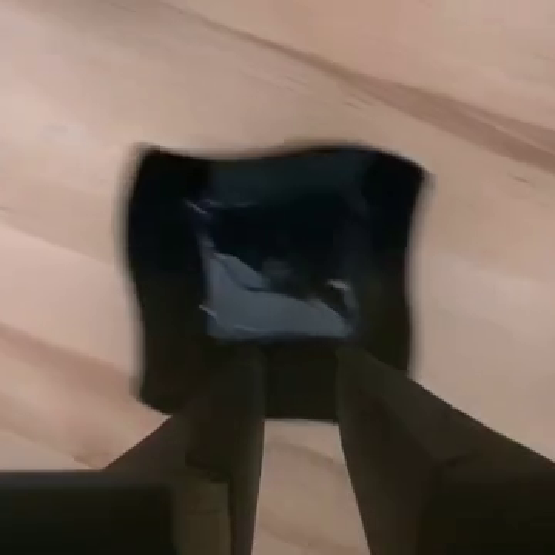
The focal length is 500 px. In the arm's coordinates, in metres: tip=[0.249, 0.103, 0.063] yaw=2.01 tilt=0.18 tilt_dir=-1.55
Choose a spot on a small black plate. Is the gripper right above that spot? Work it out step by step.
Small black plate: at (275, 264)
Going straight down, the gripper lands at: (317, 276)
Error right in the image ≈ -0.015 m
Error up in the image ≈ 0.004 m
Image right, in the arm's axes = (cos(yaw), sin(yaw)) = (cos(2.01), sin(2.01)) = (-0.425, 0.905)
Image up, in the arm's axes = (-sin(yaw), cos(yaw)) = (-0.905, -0.425)
Move = error right × image right + error up × image up = -0.015 × (-0.425, 0.905) + 0.004 × (-0.905, -0.425) = (0.003, -0.015) m
New position = tip + move = (0.249, 0.103) + (0.003, -0.015) = (0.252, 0.088) m
Distance to move = √(0.003² + (-0.015)²) = 0.015 m
Lined up (within 0.02 m)? 0.015 < 0.02, so yes
